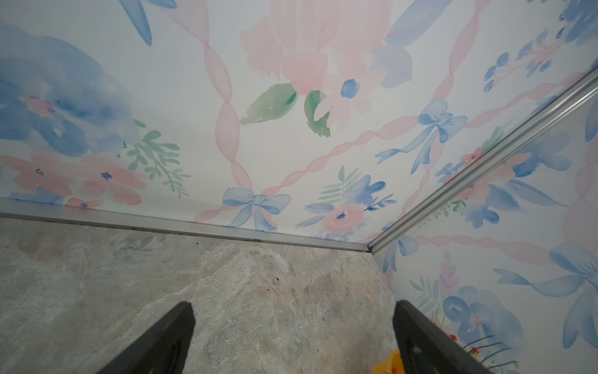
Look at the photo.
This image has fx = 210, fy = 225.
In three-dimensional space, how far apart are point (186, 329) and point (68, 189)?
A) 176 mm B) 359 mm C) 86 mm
B
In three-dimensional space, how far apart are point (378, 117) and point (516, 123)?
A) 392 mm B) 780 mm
A
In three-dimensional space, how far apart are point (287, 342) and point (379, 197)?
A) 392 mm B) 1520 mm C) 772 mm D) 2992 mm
A
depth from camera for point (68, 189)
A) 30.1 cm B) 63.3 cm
A
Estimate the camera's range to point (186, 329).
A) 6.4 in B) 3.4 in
B
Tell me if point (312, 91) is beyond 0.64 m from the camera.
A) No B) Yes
A
